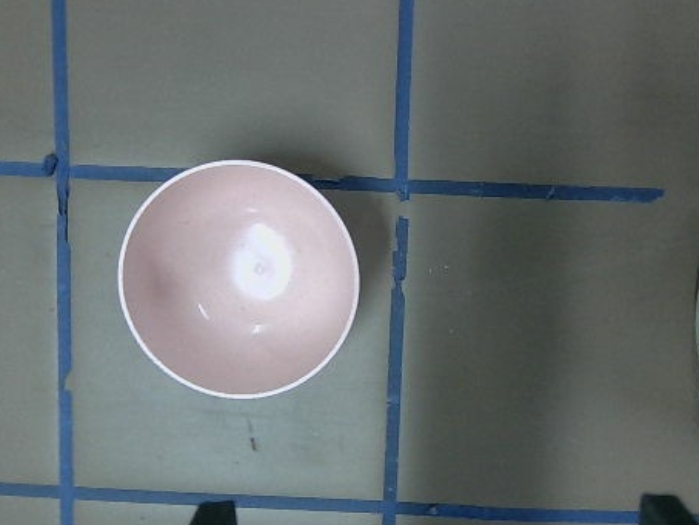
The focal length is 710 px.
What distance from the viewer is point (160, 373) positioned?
1.717 feet

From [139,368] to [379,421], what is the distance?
17.8 centimetres

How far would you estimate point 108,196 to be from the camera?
0.51m

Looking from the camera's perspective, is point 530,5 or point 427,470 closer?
point 530,5

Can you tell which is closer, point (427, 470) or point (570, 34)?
point (570, 34)

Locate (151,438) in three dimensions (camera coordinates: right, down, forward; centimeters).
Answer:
(-14.5, 12.9, 52.8)

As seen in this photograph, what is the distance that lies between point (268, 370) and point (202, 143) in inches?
6.50

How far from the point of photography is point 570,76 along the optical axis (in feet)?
1.60

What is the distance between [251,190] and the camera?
0.47 m

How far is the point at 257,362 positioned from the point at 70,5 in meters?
0.28

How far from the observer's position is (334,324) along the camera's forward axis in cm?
45.9

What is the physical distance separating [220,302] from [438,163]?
18.0cm

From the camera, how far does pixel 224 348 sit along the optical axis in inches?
19.30

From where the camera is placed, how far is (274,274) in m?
0.50

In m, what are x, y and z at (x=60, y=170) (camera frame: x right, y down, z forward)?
(-0.203, -0.065, 0.511)

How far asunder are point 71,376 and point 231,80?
0.24 meters

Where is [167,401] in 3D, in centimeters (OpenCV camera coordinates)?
(-13.3, 10.1, 52.5)

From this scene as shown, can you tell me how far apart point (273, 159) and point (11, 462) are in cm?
29.6

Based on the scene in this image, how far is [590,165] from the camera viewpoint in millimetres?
493

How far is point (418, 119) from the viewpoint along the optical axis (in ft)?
1.62

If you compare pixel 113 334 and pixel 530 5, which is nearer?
pixel 530 5
